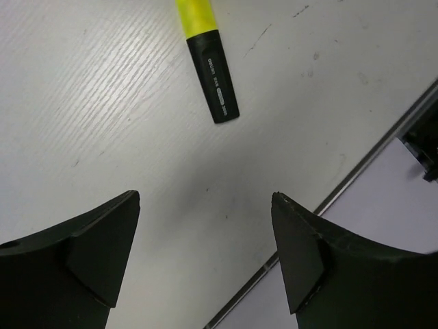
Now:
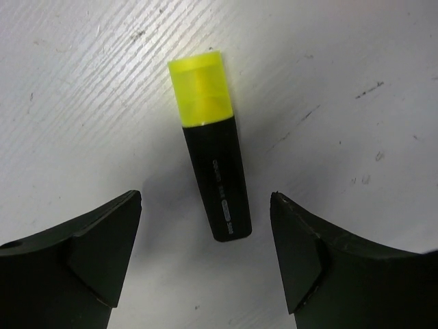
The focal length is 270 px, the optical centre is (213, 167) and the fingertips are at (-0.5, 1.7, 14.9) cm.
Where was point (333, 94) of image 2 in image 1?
[278, 15]
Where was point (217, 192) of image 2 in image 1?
[212, 81]
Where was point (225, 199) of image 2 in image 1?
[219, 87]
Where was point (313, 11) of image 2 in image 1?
out of view
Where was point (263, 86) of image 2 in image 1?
[234, 12]
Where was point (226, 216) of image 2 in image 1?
[220, 100]
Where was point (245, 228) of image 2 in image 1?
[234, 109]
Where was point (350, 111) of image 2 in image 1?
[291, 26]
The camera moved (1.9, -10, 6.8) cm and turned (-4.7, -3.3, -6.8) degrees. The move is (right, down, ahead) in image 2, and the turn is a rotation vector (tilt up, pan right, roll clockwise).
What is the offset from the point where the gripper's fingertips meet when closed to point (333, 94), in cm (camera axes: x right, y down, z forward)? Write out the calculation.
Match in image 1: (278, 15)
Lens distortion: small
With the camera's turn undone = (278, 15) rotated by (4.7, 3.3, 6.8) degrees = (319, -8)
Disparity in y = -8 - 94 = -102 px
Pixels from centre = -8 - 167 = -175 px
Depth = (focal length · move down - pixels from centre · move ahead) / disparity = (270 · (-10) - (-175) · 6.8) / (-102) = (-2700 - (-1190)) / (-102) = -1510 / (-102) = 14.8 cm
Right of the camera = (x - centre x) · depth / focal length = (333 - 213) · 14.8 / 270 = 6.6 cm
Down from the camera = (y - centre y) · depth / focal length = (94 - 167) · 14.8 / 270 = -4.0 cm
Offset = (right, down, depth) - fingertips = (6.6, -4.0, 14.8) - (-0.5, 1.7, 14.9) = (7.1, -5.7, -0.1) cm
Would closing now pinch that exact spot? no
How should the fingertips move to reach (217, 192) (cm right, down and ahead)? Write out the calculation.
Match in image 1: (212, 81)
Lens distortion: small
With the camera's turn undone = (212, 81) rotated by (4.7, 3.3, 6.8) degrees = (240, 57)
Disparity in y = 57 - 192 = -135 px
Pixels from centre = 57 - 167 = -110 px
Depth = (focal length · move down - pixels from centre · move ahead) / disparity = (270 · (-10) - (-110) · 6.8) / (-135) = (-2700 - (-748)) / (-135) = -1952 / (-135) = 14.5 cm
Right of the camera = (x - centre x) · depth / focal length = (217 - 213) · 14.5 / 270 = 0.2 cm
Down from the camera = (y - centre y) · depth / focal length = (192 - 167) · 14.5 / 270 = 1.3 cm
Offset = (right, down, depth) - fingertips = (0.2, 1.3, 14.5) - (-0.5, 1.7, 14.9) = (0.7, -0.4, -0.4) cm
Would closing now pinch that exact spot? yes
